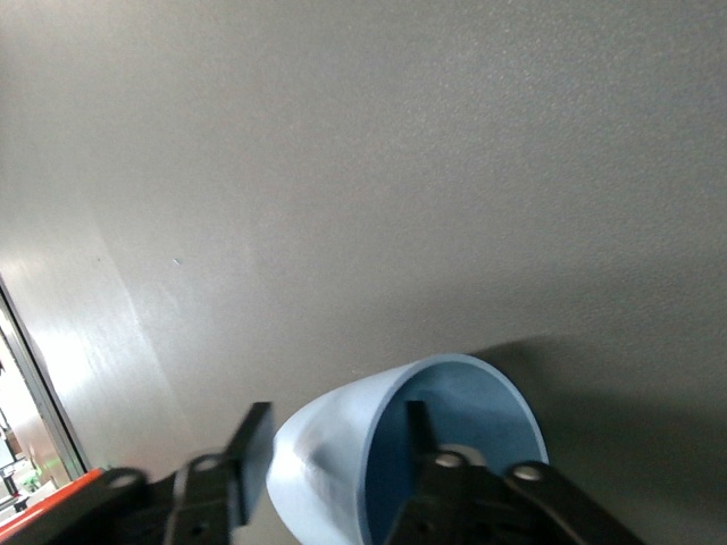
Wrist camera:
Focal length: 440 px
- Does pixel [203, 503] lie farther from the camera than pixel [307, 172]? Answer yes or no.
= No
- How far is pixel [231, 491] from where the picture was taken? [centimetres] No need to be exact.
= 11
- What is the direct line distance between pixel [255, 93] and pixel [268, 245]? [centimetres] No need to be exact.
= 8
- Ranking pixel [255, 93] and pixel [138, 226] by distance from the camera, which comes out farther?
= pixel [138, 226]
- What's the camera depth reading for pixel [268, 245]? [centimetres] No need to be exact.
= 24
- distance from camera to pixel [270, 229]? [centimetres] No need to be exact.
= 23
